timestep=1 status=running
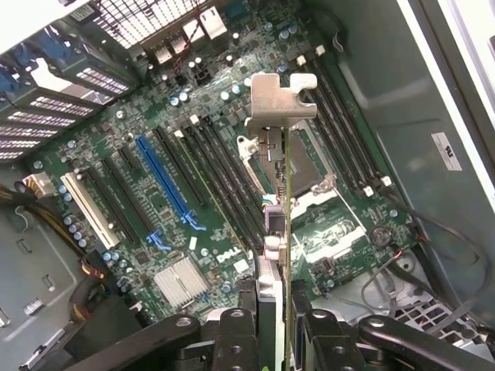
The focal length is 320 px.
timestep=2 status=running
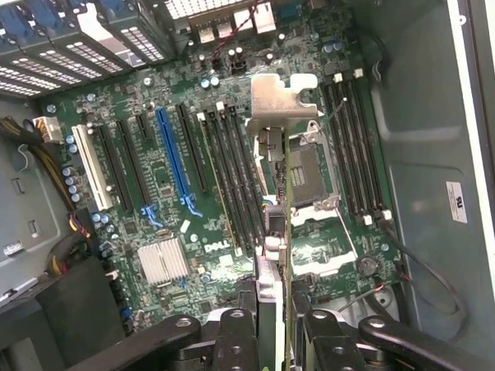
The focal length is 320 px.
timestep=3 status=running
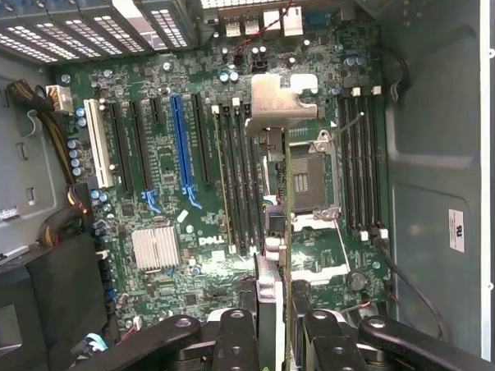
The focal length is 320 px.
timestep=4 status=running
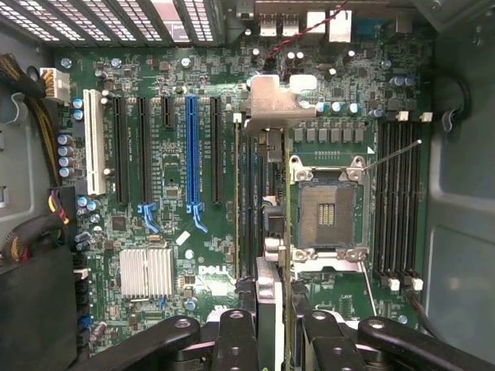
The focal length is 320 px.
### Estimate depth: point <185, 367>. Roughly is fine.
Point <185, 367> has a depth from the camera of 0.09m.

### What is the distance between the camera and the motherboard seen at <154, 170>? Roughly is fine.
The camera sees the motherboard seen at <154, 170> at a depth of 0.28m.

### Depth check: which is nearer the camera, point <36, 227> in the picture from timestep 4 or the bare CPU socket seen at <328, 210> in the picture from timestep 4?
Checking point <36, 227> in the picture from timestep 4 against the bare CPU socket seen at <328, 210> in the picture from timestep 4, the one with less depth is point <36, 227> in the picture from timestep 4.

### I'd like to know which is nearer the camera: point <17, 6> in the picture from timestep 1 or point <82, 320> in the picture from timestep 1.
Between point <17, 6> in the picture from timestep 1 and point <82, 320> in the picture from timestep 1, the lens is nearest to point <17, 6> in the picture from timestep 1.

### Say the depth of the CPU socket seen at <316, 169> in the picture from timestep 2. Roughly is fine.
Relative to the camera, the CPU socket seen at <316, 169> in the picture from timestep 2 sits at a depth of 0.33m.

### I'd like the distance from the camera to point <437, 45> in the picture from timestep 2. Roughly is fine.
As far as I can tell, point <437, 45> in the picture from timestep 2 is 0.21m from the camera.

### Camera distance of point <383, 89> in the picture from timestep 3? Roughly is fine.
The camera is separated from point <383, 89> in the picture from timestep 3 by 0.32m.

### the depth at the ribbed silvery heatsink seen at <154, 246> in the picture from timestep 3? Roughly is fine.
The distance between the lens and the ribbed silvery heatsink seen at <154, 246> in the picture from timestep 3 is 0.34m.

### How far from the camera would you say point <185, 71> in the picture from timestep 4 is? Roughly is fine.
The camera is separated from point <185, 71> in the picture from timestep 4 by 0.28m.

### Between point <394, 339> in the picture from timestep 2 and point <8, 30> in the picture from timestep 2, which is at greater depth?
Checking point <394, 339> in the picture from timestep 2 against point <8, 30> in the picture from timestep 2, the farther from the camera turns out to be point <8, 30> in the picture from timestep 2.

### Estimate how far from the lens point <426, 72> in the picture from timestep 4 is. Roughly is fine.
The depth of point <426, 72> in the picture from timestep 4 is 0.28m.

